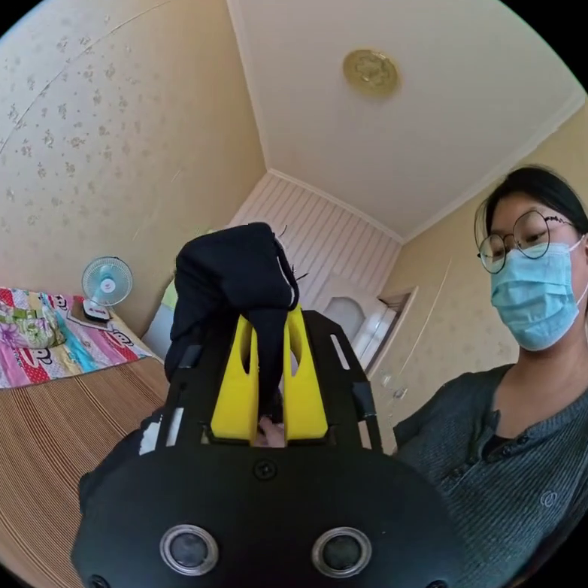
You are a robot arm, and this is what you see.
### Depth to the surface at (111, 269), please. I need it in centimeters. Answer in a sentence.
The surface at (111, 269) sits 102.3 cm from the camera.

### Camera distance of the surface at (254, 212) (centimeters)? Answer in a sentence.
The surface at (254, 212) is at a depth of 240.8 cm.

### Work out how far the surface at (98, 274) is from the camera's viewpoint. I need it in centimeters. Answer in a sentence.
The surface at (98, 274) lies at roughly 97.8 cm from the camera.

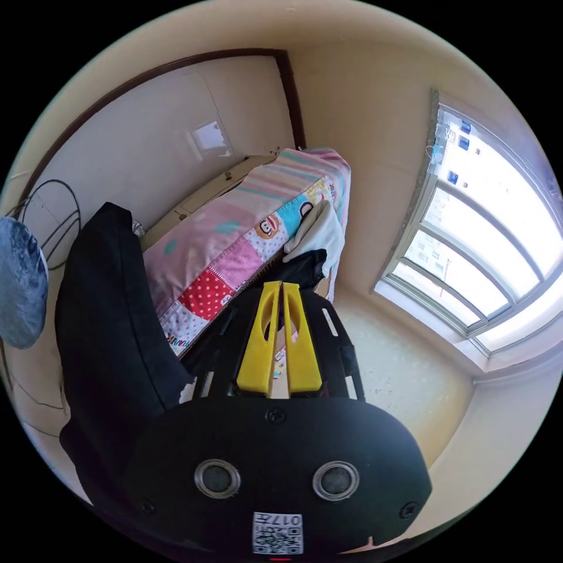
### Depth to the surface at (407, 275), please. I need it in centimeters. Answer in a sentence.
The surface at (407, 275) sits 148.0 cm from the camera.

### Camera distance of the surface at (428, 328) (centimeters)? Answer in a sentence.
The surface at (428, 328) is at a depth of 136.8 cm.

### Work out how far the surface at (365, 158) is from the camera's viewpoint. I need it in centimeters. Answer in a sentence.
The surface at (365, 158) lies at roughly 71.1 cm from the camera.

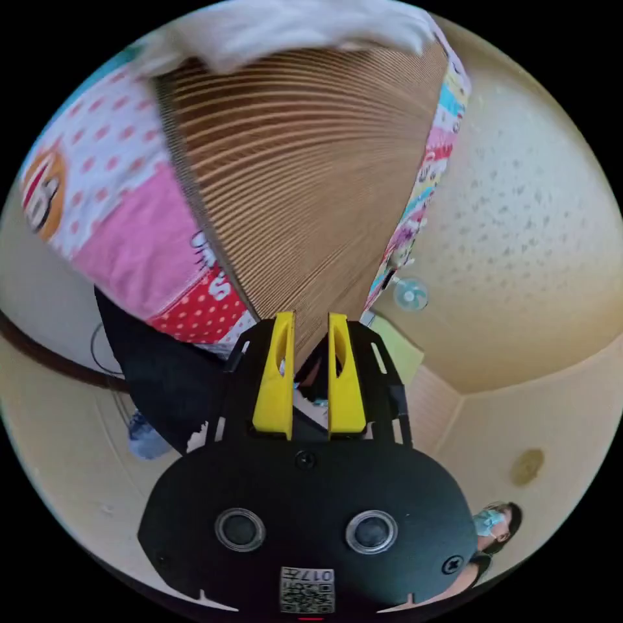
### Depth to the surface at (392, 333), please. I need it in centimeters. Answer in a sentence.
The surface at (392, 333) sits 261.4 cm from the camera.

### Camera distance of the surface at (383, 306) (centimeters)? Answer in a sentence.
The surface at (383, 306) is at a depth of 243.2 cm.

### Work out how far the surface at (443, 344) is from the camera's viewpoint. I need it in centimeters. Answer in a sentence.
The surface at (443, 344) lies at roughly 206.3 cm from the camera.

